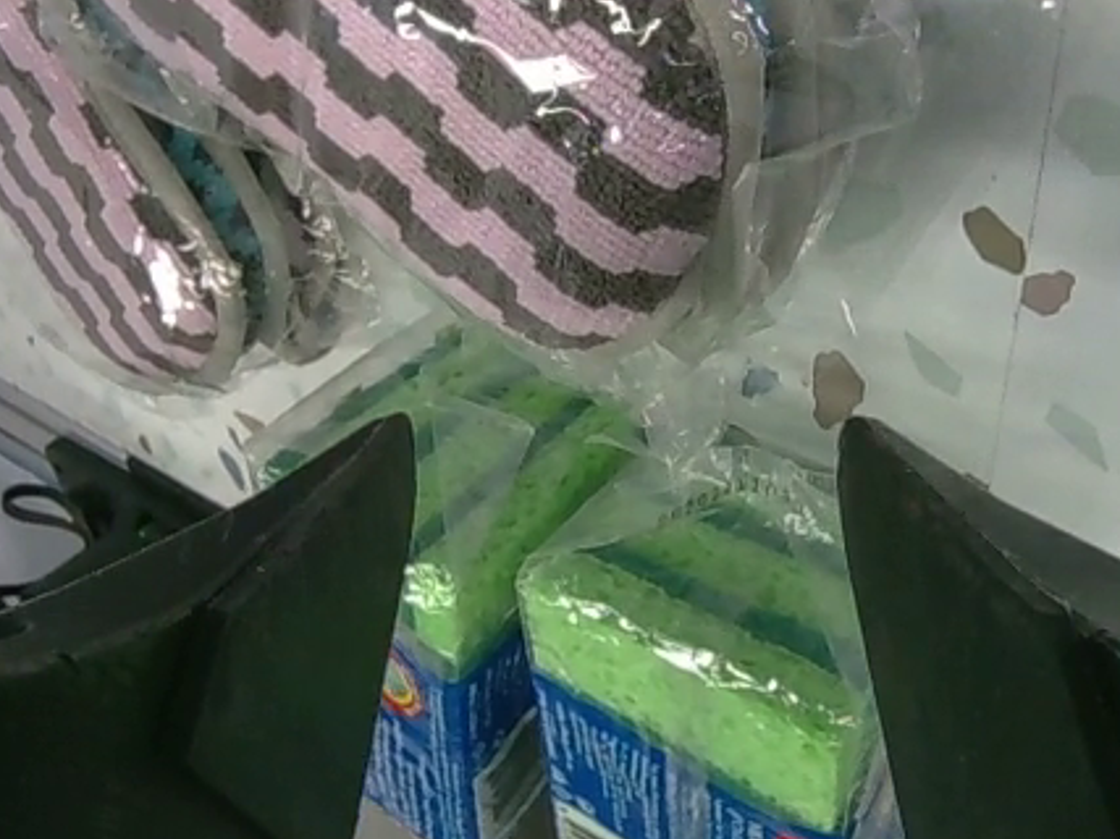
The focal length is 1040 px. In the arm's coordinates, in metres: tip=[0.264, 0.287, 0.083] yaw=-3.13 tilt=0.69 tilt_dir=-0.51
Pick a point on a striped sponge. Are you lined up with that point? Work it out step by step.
Striped sponge: at (518, 447)
Going straight down, the gripper lands at: (847, 248)
Error right in the image ≈ -0.058 m
Error up in the image ≈ -0.052 m
Image right, in the arm's axes = (cos(yaw), sin(yaw)) = (cos(-3.13), sin(-3.13)) = (-1.000, -0.012)
Image up, in the arm's axes = (-sin(yaw), cos(yaw)) = (0.012, -1.000)
Move = error right · image right + error up · image up = -0.058 · (-1.000, -0.012) + (-0.052) · (0.012, -1.000) = (0.057, 0.053) m
Goal = tip + move = (0.264, 0.287) + (0.057, 0.053) = (0.321, 0.340) m
Distance to move = √(0.057² + 0.053²) = 0.078 m
Lined up (within 0.02 m)? 0.078 ≥ 0.02, so no
